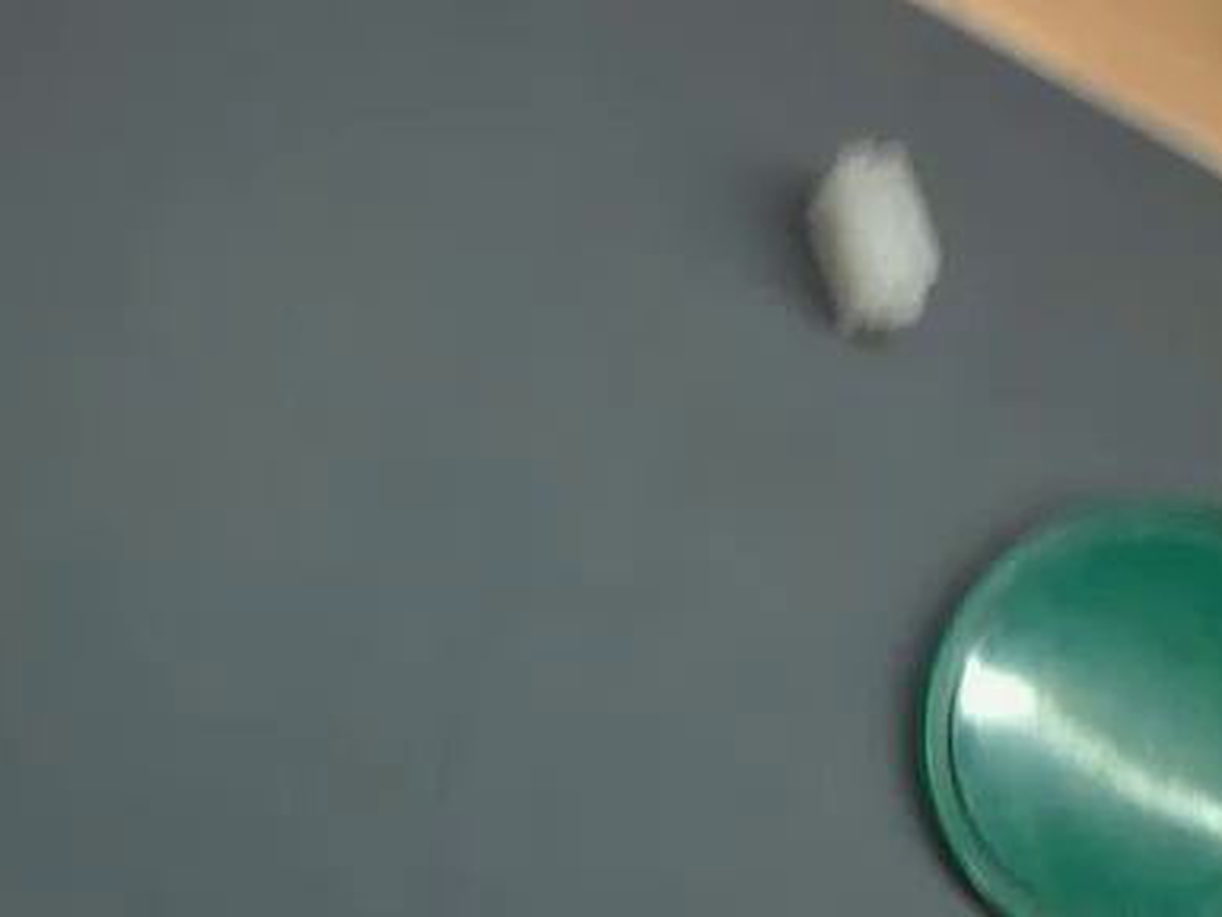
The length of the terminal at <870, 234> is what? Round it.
about 3 centimetres
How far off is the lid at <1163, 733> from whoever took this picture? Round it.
about 36 centimetres
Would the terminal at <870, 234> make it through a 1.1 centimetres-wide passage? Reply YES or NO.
NO
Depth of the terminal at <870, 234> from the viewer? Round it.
about 35 centimetres
